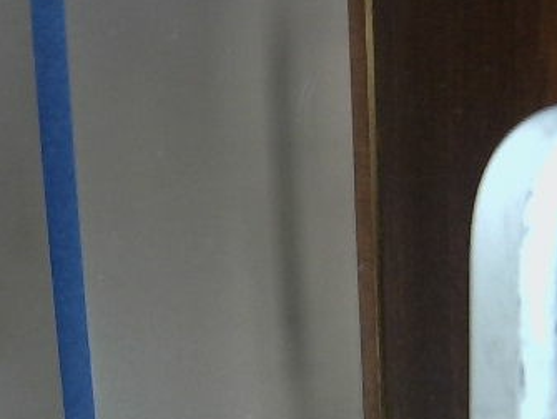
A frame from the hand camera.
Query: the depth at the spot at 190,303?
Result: About 255 mm.
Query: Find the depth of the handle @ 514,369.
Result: About 136 mm from the camera.
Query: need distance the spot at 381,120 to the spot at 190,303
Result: I'd say 86 mm.
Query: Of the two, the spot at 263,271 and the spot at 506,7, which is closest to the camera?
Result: The nearer one is the spot at 506,7.
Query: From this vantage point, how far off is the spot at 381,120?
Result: Maybe 257 mm.
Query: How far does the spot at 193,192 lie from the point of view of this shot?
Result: Its depth is about 252 mm.
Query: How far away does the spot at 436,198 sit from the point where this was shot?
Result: 235 mm from the camera.
